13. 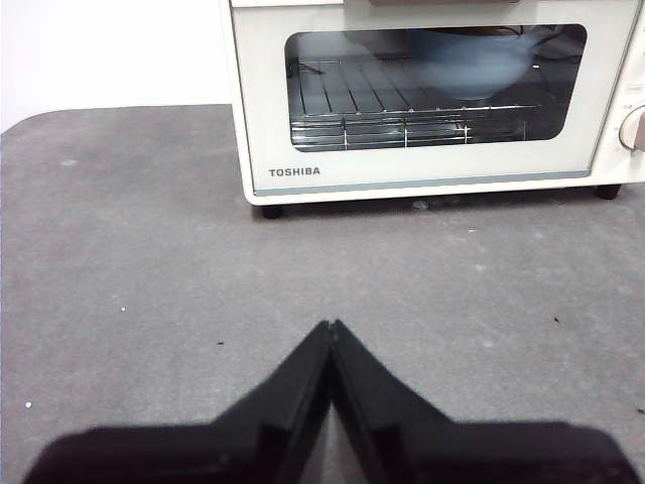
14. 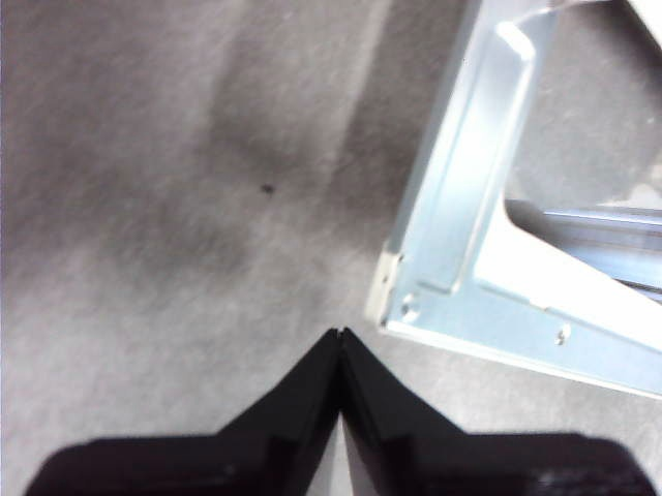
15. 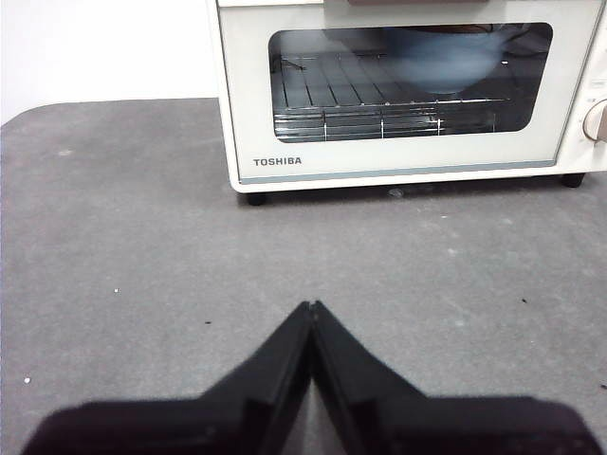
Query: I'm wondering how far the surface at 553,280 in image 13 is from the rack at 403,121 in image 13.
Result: That's roughly 0.160 m.
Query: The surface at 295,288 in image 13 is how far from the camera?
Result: I'd estimate 0.323 m.
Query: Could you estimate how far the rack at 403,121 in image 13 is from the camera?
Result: Close to 0.351 m.
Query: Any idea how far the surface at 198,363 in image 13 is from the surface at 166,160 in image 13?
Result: 0.307 m
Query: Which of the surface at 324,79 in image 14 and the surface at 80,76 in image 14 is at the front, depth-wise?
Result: The nearer one is the surface at 80,76 in image 14.
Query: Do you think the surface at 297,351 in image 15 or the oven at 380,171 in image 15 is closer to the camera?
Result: The surface at 297,351 in image 15 is closer to the camera.
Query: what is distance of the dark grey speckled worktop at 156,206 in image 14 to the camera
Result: 0.123 m from the camera.
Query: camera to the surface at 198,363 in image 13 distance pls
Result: It's roughly 0.268 m from the lens.
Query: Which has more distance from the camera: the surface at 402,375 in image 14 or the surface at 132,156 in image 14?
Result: The surface at 402,375 in image 14 is deeper.
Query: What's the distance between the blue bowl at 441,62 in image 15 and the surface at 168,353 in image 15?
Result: Close to 0.284 m.
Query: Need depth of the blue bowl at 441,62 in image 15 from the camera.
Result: I'd say 0.331 m.
